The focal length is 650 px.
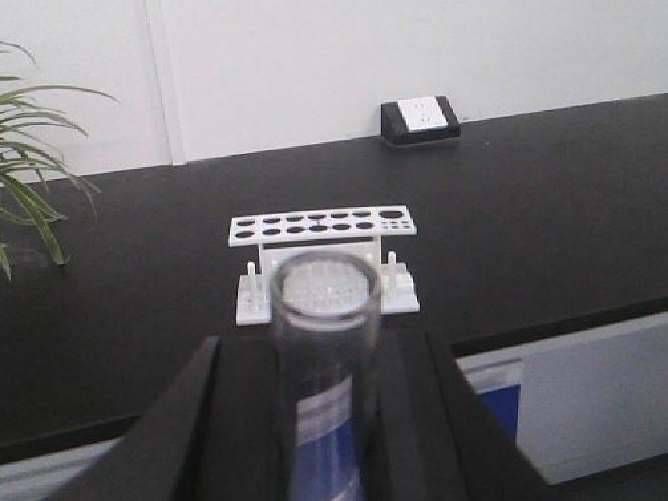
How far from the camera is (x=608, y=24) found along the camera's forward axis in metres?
1.420

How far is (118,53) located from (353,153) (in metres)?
0.467

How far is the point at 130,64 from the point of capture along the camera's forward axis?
1.162m

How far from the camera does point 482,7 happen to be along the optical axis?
131.7cm

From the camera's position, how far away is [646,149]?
1.205 m

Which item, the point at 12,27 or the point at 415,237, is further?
the point at 12,27

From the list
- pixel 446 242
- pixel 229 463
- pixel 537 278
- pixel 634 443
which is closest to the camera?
pixel 229 463

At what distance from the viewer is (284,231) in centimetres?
77.0

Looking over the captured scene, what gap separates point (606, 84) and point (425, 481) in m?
1.581

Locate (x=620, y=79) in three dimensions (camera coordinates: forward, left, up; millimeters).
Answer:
(1491, -650, 390)

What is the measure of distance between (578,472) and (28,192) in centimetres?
126.2

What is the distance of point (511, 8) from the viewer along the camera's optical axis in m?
1.337

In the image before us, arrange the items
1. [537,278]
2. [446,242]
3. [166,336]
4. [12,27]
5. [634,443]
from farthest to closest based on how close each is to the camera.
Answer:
[634,443] → [12,27] → [446,242] → [537,278] → [166,336]

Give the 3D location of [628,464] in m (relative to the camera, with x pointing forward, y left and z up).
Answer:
(1.551, -0.673, -0.488)

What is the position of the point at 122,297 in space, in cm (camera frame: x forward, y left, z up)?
(82.1, 26.5, -5.8)

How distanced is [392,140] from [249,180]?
0.321 metres

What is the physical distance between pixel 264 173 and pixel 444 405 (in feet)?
3.651

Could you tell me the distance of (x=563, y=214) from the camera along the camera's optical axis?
0.979m

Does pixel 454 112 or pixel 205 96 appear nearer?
pixel 205 96

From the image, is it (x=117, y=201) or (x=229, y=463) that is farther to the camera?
(x=117, y=201)

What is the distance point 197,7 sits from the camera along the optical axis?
115.6cm

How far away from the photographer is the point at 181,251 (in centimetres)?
92.4

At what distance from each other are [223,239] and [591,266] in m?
0.500
